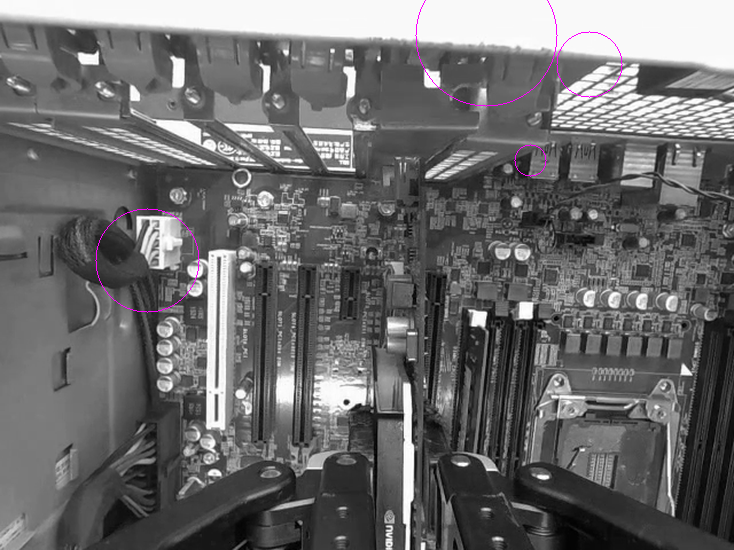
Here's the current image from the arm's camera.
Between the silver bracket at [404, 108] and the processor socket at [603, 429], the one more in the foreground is the silver bracket.
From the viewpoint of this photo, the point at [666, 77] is 3.2 inches away.
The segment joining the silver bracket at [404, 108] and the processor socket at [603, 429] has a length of 8.1 inches.
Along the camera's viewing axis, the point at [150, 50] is 3.6 inches out.
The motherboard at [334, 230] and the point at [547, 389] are 5.3 inches apart.
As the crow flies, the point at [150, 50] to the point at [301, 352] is 6.2 inches.
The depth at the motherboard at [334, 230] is 8.6 inches.
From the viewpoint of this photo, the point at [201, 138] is 5.5 inches away.
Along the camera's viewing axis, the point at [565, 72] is 4.5 inches out.
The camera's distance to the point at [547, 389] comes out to 9.0 inches.
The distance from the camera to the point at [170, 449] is 8.4 inches.
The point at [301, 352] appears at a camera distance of 8.8 inches.
